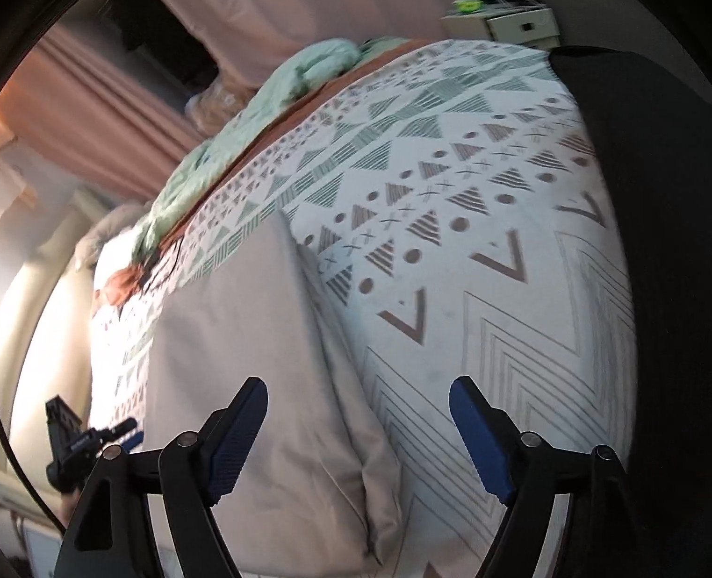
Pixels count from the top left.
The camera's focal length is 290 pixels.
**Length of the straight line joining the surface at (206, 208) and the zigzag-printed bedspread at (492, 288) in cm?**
That's roughly 72.3 cm.

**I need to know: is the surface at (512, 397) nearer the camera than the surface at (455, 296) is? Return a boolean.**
True

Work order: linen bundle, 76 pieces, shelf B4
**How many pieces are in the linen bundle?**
76 pieces

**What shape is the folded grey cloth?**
It is roughly rectangular.

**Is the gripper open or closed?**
The gripper is open, with a wide gap between its two fingers.

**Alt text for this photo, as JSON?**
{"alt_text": "Two black gripper fingers with blue pads in front of a bed with a geometric-patterned cover and a grey folded cloth on it."}

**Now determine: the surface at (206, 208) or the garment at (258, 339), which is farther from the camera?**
I'd go with the surface at (206, 208).

